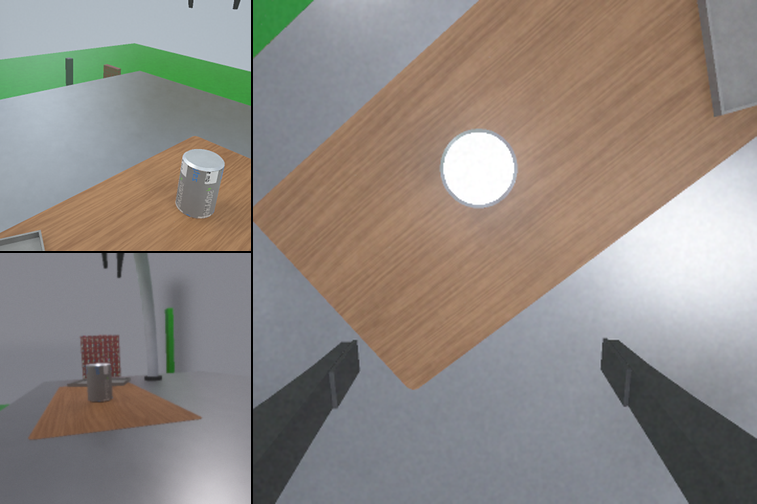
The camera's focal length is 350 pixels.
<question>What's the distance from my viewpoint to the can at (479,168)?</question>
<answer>0.33 m</answer>
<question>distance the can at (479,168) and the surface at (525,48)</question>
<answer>0.19 m</answer>
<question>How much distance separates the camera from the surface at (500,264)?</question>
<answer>0.46 m</answer>
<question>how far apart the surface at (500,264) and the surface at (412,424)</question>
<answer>0.27 m</answer>
